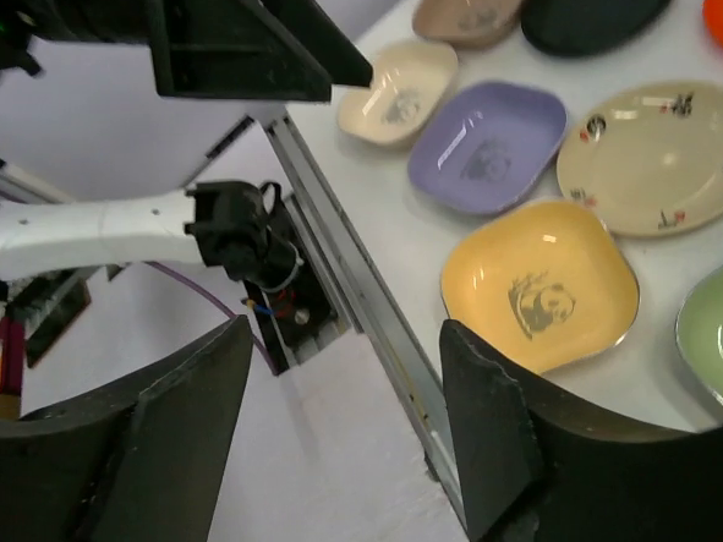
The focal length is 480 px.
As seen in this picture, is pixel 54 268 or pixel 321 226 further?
pixel 321 226

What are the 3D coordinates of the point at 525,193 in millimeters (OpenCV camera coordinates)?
(154, -73, 451)

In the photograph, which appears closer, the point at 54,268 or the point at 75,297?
the point at 54,268

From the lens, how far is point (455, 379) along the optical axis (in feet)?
0.422

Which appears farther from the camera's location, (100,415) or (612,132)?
(612,132)

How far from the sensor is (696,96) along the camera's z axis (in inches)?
16.11

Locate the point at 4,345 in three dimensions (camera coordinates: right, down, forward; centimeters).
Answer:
(-68.8, 14.4, 91.4)

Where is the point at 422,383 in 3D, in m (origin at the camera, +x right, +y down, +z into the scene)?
(0.057, 0.104, 0.442)

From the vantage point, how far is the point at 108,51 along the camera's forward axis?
634 mm

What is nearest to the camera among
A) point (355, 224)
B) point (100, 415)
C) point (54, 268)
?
point (100, 415)

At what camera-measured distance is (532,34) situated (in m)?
0.533

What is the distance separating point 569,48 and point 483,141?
0.415 feet

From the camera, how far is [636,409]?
0.342 metres

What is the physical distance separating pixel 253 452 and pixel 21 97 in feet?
1.796

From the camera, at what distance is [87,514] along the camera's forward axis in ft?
0.211

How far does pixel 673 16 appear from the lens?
455mm

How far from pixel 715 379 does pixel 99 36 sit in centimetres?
45.1

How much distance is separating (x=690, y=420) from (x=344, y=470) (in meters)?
0.284

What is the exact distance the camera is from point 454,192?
0.508 m

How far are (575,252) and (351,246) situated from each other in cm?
24.8

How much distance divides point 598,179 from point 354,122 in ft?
1.046

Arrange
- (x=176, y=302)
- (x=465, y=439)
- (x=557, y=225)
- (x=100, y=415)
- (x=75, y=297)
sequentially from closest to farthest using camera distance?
(x=100, y=415)
(x=465, y=439)
(x=557, y=225)
(x=176, y=302)
(x=75, y=297)

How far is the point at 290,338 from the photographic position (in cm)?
54.7
